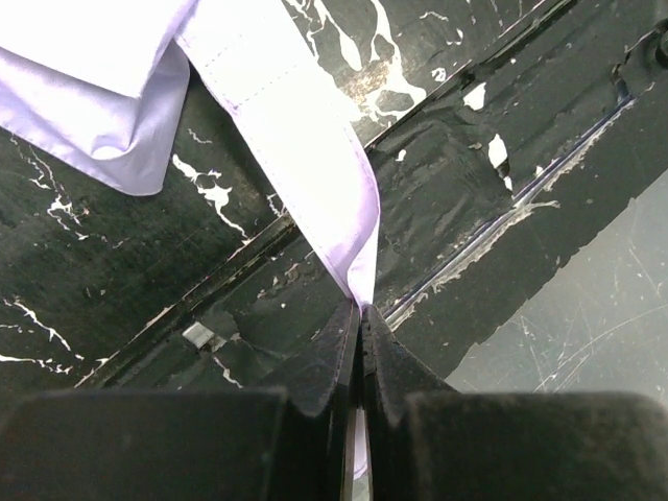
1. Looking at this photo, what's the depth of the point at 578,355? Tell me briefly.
From the lens, the point at 578,355 is about 27.9 cm away.
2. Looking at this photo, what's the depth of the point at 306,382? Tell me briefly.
From the lens, the point at 306,382 is about 8.0 cm away.
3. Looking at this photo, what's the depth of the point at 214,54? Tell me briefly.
From the lens, the point at 214,54 is about 16.0 cm away.
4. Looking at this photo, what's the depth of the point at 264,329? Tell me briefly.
From the lens, the point at 264,329 is about 20.7 cm away.
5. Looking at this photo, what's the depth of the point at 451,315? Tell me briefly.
From the lens, the point at 451,315 is about 23.6 cm away.
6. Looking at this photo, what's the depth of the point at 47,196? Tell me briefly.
From the lens, the point at 47,196 is about 16.4 cm away.
